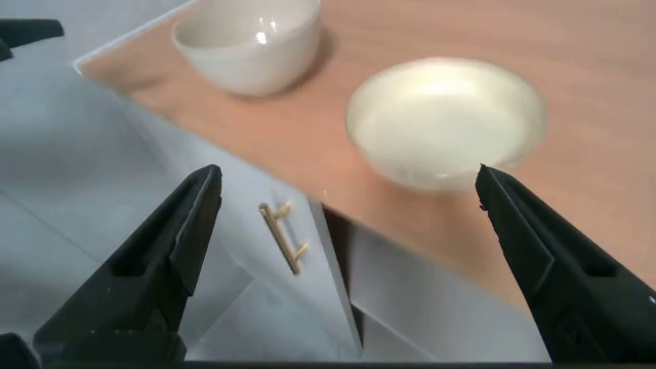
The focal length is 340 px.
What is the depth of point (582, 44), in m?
0.362
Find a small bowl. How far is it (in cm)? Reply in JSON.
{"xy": [447, 114], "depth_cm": 29.2}
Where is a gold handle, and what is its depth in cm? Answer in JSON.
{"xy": [272, 215], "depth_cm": 34.3}
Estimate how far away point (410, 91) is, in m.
0.307
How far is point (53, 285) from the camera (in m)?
0.579
